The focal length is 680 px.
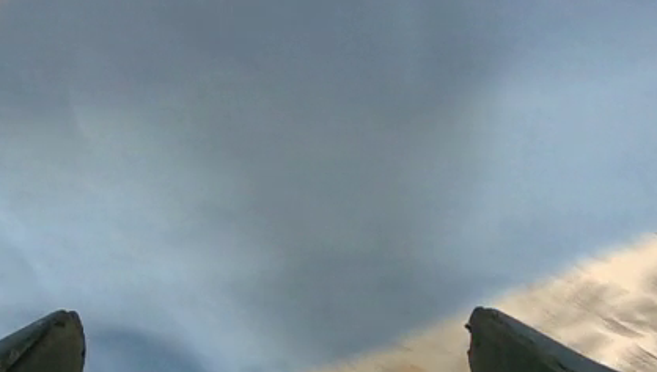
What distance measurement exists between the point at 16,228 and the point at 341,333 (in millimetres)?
119

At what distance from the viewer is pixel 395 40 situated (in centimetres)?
20.5

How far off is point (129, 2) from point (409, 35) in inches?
3.19

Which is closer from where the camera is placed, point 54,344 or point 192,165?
point 54,344

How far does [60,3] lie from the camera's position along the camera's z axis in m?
0.191

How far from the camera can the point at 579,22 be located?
0.209 meters

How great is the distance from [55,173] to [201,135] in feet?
0.159

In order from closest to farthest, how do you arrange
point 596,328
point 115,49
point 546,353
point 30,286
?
point 546,353 < point 115,49 < point 30,286 < point 596,328

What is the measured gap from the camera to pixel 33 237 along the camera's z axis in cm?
21.9

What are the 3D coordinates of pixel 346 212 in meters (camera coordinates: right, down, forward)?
(0.006, 0.009, 0.226)

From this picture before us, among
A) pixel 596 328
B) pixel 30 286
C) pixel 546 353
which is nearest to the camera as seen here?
pixel 546 353

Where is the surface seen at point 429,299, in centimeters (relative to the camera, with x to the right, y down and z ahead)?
(3.6, 4.1, 24.4)

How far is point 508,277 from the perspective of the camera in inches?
9.58

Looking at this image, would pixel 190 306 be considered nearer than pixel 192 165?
No

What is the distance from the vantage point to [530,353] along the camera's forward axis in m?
0.114

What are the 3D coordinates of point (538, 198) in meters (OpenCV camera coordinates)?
(0.069, 0.005, 0.231)

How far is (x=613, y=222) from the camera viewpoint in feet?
0.782

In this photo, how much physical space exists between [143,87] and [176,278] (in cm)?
6.7

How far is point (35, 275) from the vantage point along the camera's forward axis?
0.735ft

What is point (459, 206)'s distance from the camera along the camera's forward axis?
0.230 m

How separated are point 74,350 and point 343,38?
0.384 ft

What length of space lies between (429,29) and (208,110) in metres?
0.070

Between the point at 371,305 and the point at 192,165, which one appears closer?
the point at 192,165
